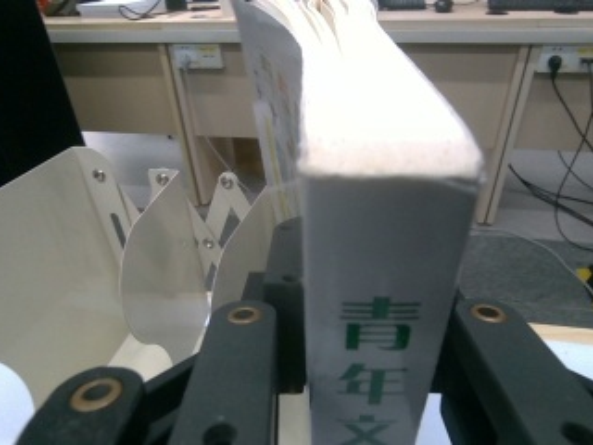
* **the book located at <378, 279> depth value:** 5.6 centimeters.
* **point <162, 279> range from camera:** 26.5 centimeters.
* **point <238, 75> depth:** 142.1 centimeters.
* **point <223, 223> z-depth:** 29.6 centimeters.
